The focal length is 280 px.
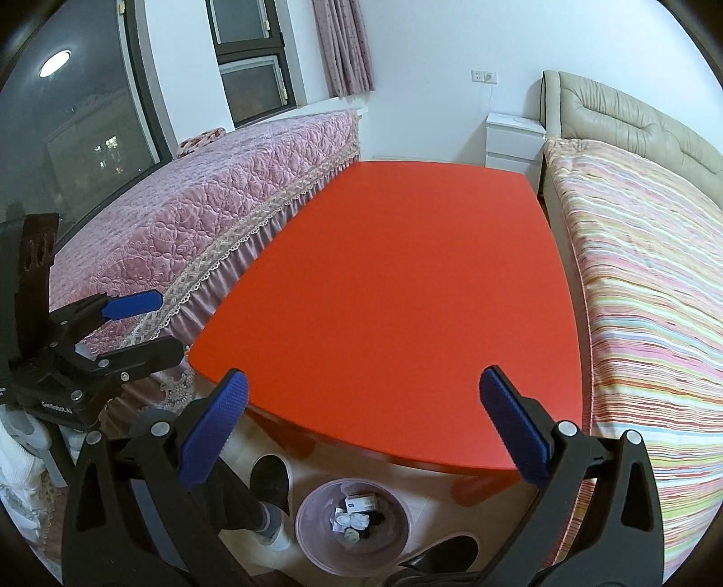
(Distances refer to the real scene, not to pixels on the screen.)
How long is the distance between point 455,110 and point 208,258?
6.119 ft

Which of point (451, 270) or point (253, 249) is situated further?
point (253, 249)

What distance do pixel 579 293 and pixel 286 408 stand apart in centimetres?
61.4

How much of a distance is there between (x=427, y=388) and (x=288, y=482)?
0.56m

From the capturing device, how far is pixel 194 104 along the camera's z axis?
809 millimetres

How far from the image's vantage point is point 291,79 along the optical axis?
1.31m

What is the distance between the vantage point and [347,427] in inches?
10.23

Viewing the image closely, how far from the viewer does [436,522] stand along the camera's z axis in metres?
0.48

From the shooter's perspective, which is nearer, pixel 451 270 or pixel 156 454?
pixel 156 454

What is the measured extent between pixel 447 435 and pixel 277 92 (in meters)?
1.85

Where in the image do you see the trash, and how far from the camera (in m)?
(357, 518), 0.472 m

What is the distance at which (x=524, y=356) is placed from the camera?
0.28m

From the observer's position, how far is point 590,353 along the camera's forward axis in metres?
0.36

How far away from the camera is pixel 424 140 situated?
1805 millimetres

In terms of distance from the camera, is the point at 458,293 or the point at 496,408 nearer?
the point at 496,408

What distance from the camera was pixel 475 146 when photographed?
1656mm

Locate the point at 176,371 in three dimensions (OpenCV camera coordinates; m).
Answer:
(-0.338, 0.143, 0.411)

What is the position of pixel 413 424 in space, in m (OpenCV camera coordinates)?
(0.052, 0.131, 0.253)
